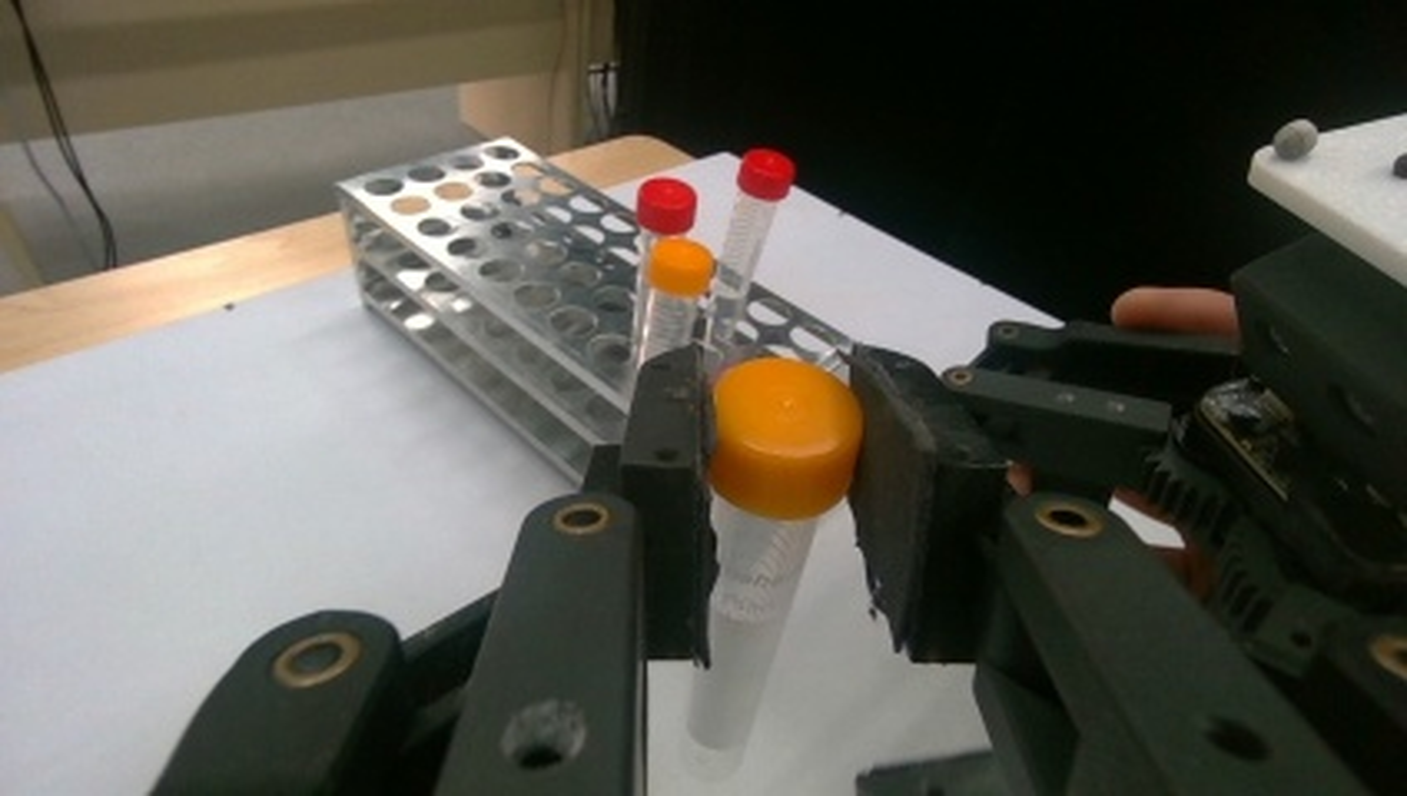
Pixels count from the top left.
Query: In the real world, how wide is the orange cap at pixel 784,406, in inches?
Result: 0.8in.
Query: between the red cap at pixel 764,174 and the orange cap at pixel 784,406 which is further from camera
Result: The red cap.
